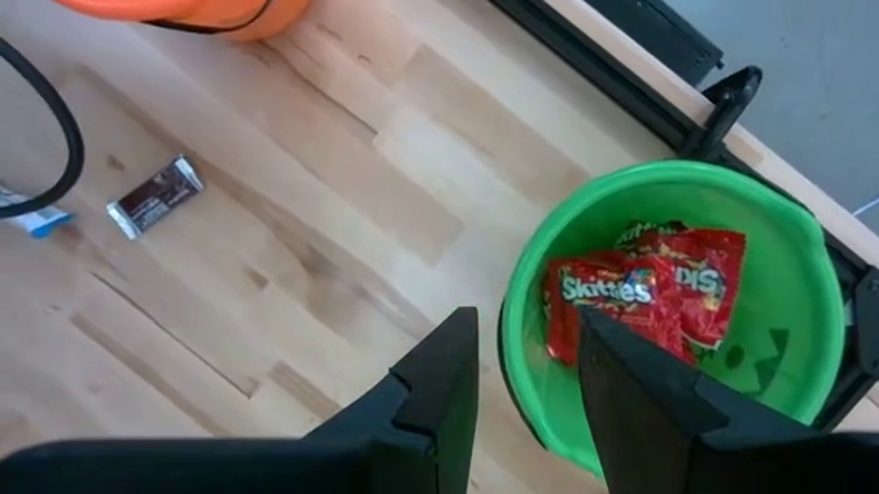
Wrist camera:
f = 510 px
From the wrist camera's point of view, how high or low is the green plastic bucket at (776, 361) relative to the gripper's aim?
A) down 10 centimeters B) up 10 centimeters
A
Let me know the depth of the green plastic bucket.
A) 44 centimeters B) 18 centimeters C) 28 centimeters
C
Do I correct left or right to get aligned with the green plastic bucket?
A) left B) right
B
